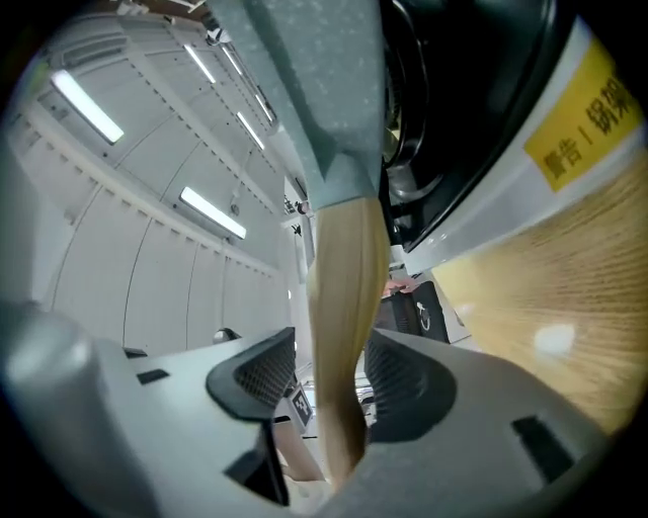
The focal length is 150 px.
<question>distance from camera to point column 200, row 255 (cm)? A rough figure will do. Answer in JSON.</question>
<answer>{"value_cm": 182}</answer>
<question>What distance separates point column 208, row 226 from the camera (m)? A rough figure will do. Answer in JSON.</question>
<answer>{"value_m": 2.05}</answer>
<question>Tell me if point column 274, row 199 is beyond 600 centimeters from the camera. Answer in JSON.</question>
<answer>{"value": false}</answer>
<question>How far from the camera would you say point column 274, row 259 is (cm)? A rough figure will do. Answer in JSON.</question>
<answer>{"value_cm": 371}</answer>
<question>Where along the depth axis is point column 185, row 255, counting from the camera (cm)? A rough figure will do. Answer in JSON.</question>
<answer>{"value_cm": 159}</answer>
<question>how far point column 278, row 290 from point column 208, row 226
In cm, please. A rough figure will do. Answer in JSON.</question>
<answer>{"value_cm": 201}</answer>
